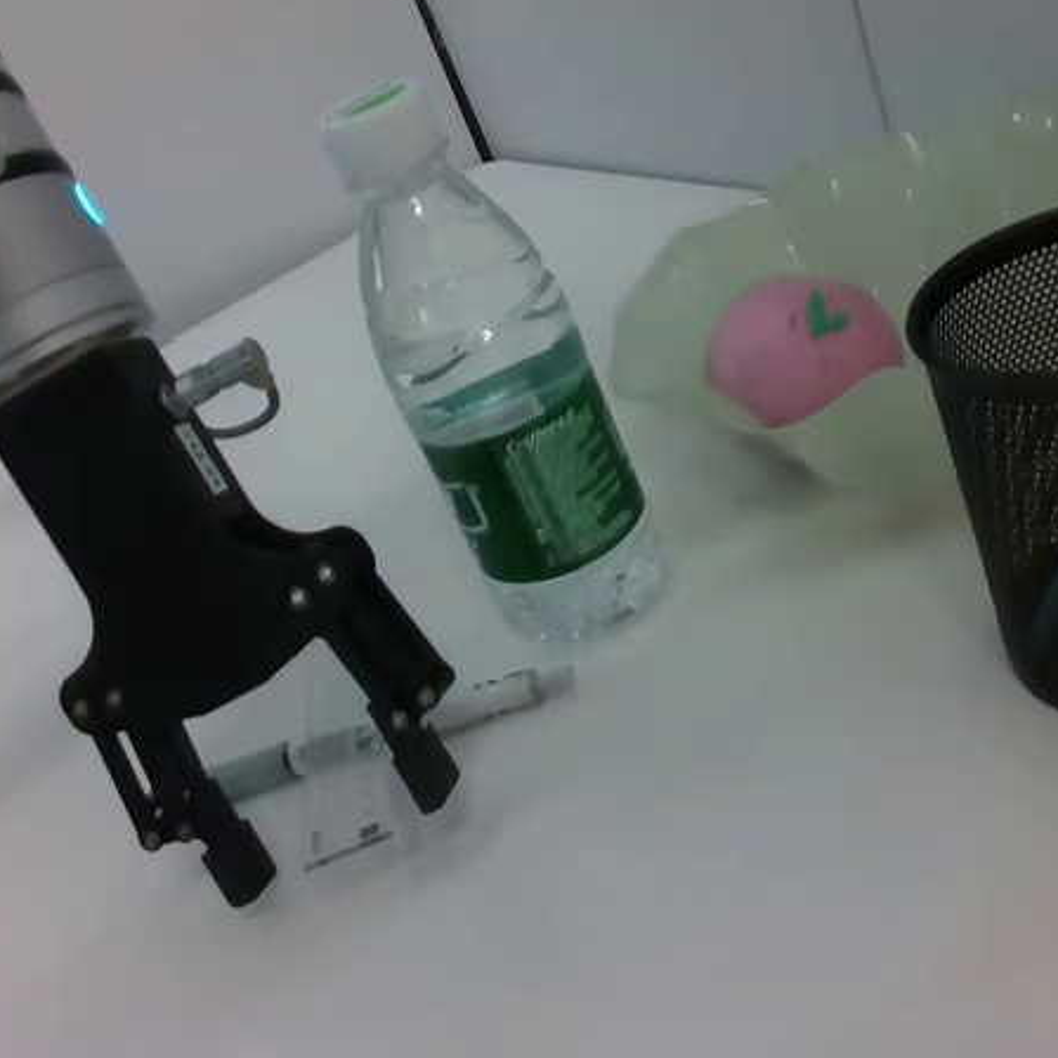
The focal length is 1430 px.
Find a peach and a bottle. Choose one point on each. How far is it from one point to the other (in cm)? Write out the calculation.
Peach: pixel (787, 345), depth ≈ 47.4 cm
Bottle: pixel (506, 445), depth ≈ 42.2 cm
Difference in the image plane ≈ 9.7 cm
Depth difference = 47.4 - 42.2 = 5.2 cm
Total distance = √(difference in the image plane² + depth difference²) = √(9.7² + 5.2²) = 11.0 cm
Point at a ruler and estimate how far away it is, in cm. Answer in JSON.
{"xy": [341, 780], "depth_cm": 45.0}
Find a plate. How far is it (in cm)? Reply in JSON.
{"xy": [1054, 159], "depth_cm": 54.1}
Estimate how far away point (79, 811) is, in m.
0.489
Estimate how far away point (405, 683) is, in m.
0.377
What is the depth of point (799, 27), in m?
0.653
